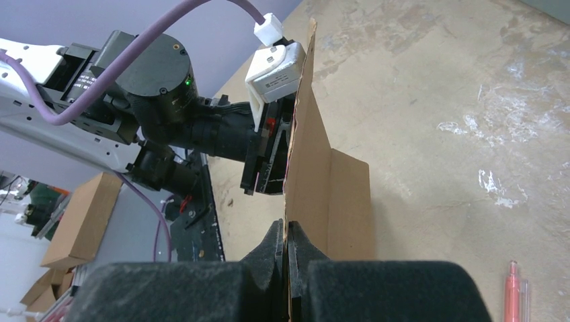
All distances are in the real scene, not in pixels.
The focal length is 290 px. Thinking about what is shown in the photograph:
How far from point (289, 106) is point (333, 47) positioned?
0.31 meters

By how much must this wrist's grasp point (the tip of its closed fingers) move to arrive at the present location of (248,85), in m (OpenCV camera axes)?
(-0.031, -0.089, 0.082)

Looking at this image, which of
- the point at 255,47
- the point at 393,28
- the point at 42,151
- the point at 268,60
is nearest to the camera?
the point at 268,60

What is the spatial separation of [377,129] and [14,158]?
105.5 cm

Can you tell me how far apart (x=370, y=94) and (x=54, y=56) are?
376 millimetres

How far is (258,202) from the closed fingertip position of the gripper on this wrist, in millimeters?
341

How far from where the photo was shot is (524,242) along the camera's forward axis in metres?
0.24

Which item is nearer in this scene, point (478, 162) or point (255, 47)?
point (478, 162)

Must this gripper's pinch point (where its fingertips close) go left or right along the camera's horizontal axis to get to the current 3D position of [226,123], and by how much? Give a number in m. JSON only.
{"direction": "left", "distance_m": 0.058}

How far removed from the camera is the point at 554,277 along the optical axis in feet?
0.74

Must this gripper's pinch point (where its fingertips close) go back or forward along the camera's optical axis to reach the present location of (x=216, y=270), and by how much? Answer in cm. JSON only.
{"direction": "back", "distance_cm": 11.4}

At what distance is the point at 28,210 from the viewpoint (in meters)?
1.43

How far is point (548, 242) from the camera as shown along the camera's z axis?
23.5cm

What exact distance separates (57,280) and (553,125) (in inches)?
109.99

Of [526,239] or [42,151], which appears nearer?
[526,239]

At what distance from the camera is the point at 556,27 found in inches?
11.96

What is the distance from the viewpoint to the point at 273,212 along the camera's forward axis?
454mm

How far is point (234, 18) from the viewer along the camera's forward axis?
2.303ft

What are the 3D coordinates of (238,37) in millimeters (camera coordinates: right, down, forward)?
(-130, -320, 731)

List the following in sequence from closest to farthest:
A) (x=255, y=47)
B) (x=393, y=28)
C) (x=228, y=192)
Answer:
(x=393, y=28), (x=228, y=192), (x=255, y=47)

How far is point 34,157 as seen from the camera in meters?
0.88

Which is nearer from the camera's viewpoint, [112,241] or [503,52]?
[503,52]

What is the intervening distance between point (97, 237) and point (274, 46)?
2.802ft

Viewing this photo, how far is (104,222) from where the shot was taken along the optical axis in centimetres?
85.5

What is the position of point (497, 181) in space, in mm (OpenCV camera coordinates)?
(199, 16, 277)

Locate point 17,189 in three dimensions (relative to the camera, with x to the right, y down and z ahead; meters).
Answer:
(-1.273, 0.114, 1.343)

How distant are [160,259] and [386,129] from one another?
50.2 centimetres
